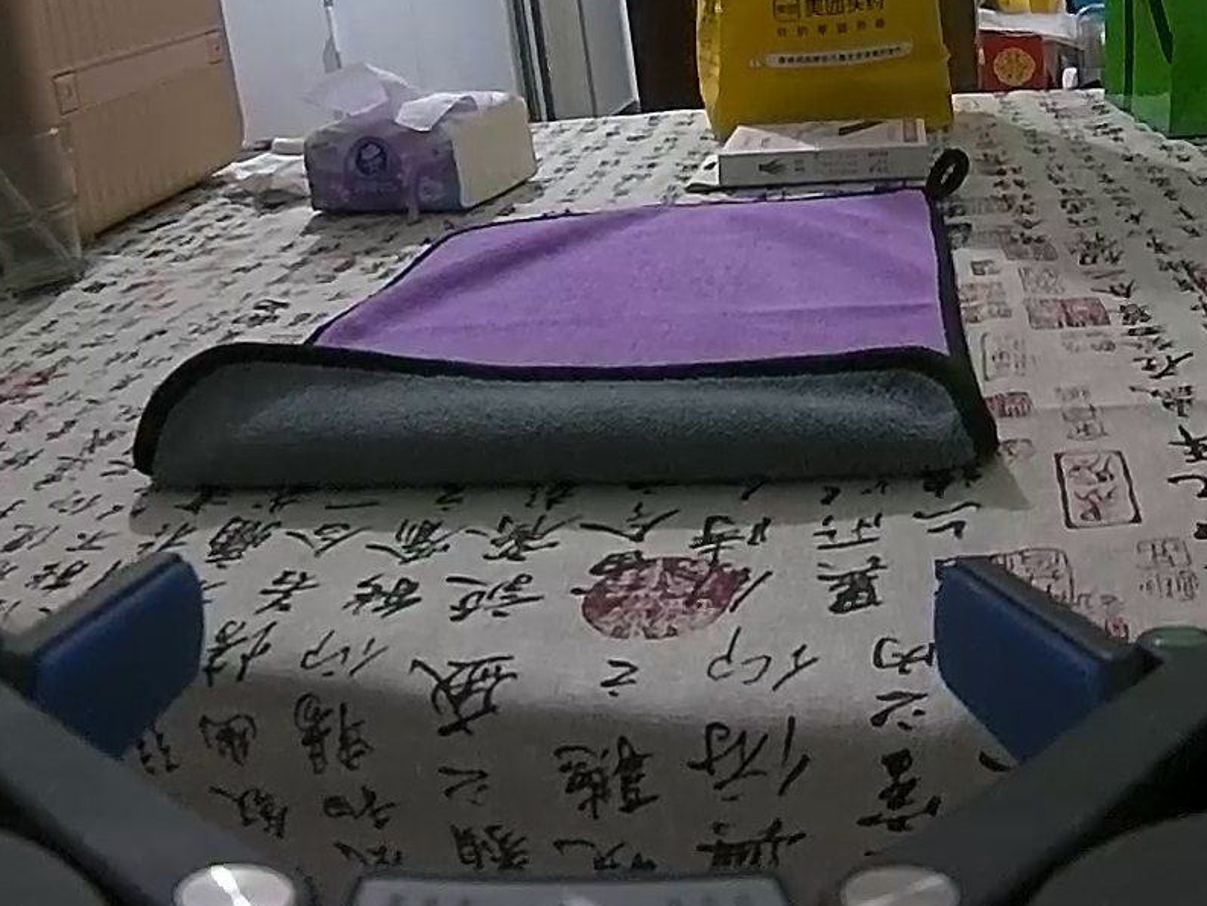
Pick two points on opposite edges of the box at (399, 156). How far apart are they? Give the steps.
Physical span ≈ 16.3 cm
Edge pixels: (304, 163), (532, 148)
Apparent span = √((532 - 304)² + (163 - 148)²) = 228 px
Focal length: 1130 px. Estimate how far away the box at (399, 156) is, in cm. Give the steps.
Depth = focal length × physical span / apparent span = 1130 × 16.3 / 228 = 80.8 cm
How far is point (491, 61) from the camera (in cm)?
380.4
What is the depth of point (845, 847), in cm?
23.2
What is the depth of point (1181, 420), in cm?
33.4
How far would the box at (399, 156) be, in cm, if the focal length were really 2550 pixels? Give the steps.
Depth = focal length × physical span / apparent span = 2550 × 16.3 / 228 = 182.3 cm
